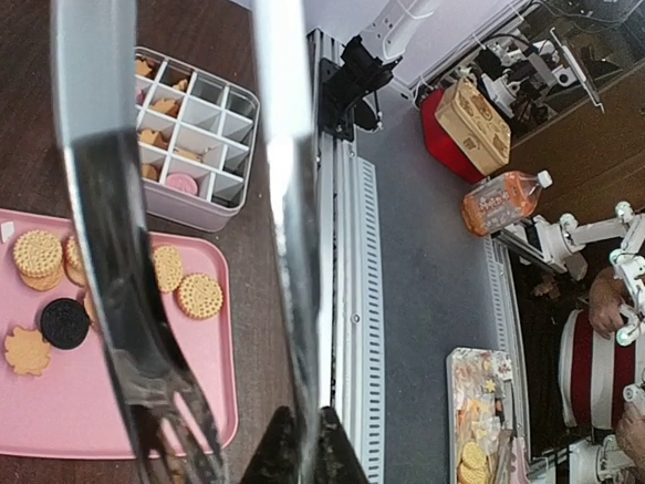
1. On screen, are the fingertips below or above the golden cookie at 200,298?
below
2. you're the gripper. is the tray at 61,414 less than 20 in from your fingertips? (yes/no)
yes
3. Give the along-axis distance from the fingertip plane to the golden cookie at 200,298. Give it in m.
0.238 m
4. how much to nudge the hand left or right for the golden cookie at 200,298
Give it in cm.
10.4 cm to the left
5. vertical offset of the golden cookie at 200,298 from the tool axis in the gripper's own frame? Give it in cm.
12.6 cm down
